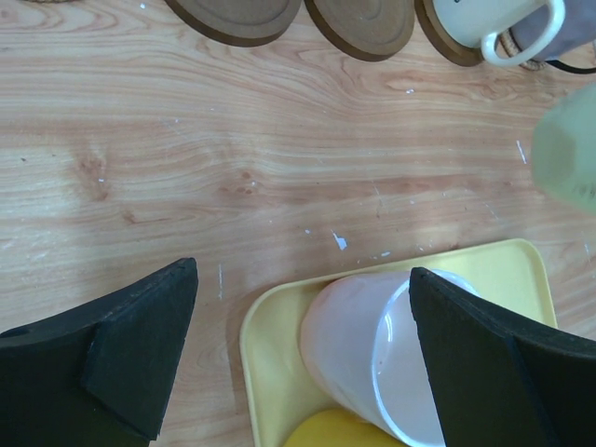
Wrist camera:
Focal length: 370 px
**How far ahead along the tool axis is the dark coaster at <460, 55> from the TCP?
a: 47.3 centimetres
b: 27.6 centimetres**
b: 27.6 centimetres

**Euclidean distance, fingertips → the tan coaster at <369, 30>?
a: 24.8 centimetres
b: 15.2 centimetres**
a: 24.8 centimetres

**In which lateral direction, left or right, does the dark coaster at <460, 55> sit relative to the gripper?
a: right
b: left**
a: right

